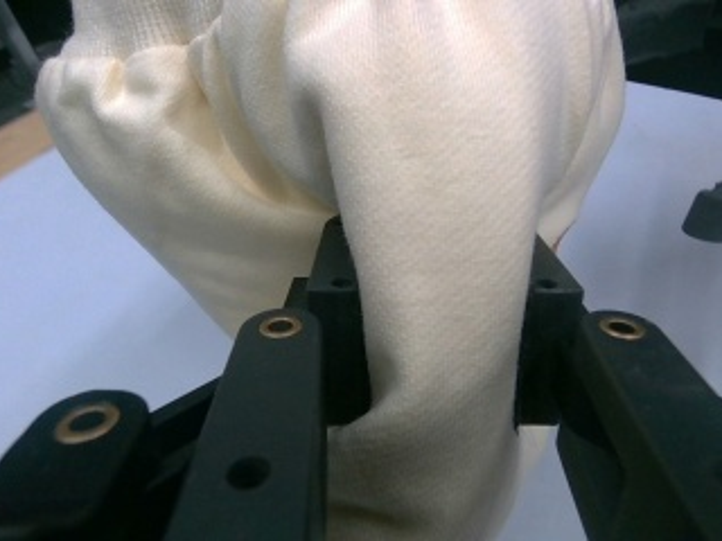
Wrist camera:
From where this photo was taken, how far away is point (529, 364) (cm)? 8.7 cm
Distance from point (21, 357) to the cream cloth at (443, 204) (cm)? 24.6 cm
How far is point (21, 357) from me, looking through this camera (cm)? 24.2 cm
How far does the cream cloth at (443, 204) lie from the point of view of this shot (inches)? 3.0 in
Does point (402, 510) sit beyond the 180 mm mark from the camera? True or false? false
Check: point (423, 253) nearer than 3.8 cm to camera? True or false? false
